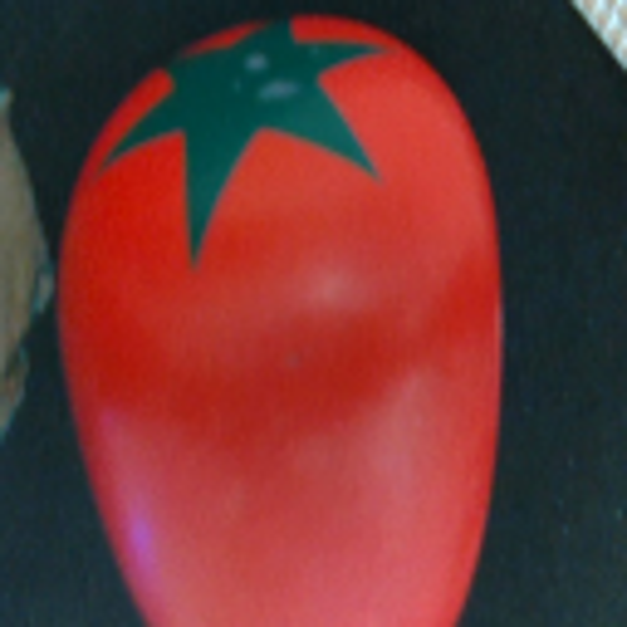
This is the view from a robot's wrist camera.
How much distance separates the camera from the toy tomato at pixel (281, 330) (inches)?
It's 2.2 inches away.

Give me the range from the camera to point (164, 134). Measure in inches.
I'd say 2.4 inches.

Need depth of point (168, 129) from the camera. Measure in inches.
Its depth is about 2.4 inches.

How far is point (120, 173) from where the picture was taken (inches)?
I'd say 2.4 inches.

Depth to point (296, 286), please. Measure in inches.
It's about 2.2 inches away.

